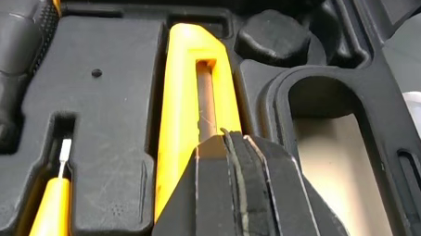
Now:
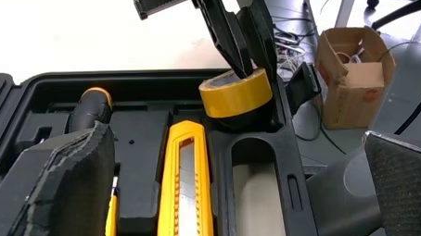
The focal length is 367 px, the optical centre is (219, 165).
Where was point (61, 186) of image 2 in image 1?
on the gripper
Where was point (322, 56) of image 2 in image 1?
out of view
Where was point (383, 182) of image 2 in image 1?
on the gripper
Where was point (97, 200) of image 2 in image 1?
on the gripper
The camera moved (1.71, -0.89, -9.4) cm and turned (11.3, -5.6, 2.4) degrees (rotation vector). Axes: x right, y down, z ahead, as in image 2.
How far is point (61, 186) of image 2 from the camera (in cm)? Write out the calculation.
Same point in image 1: it moves with the camera, so can't triangulate
Depth by eye ≈ 6.3 cm
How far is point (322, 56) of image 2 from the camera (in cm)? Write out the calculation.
Same point in image 1: out of view, so can't triangulate
Depth by eye ≈ 126.2 cm
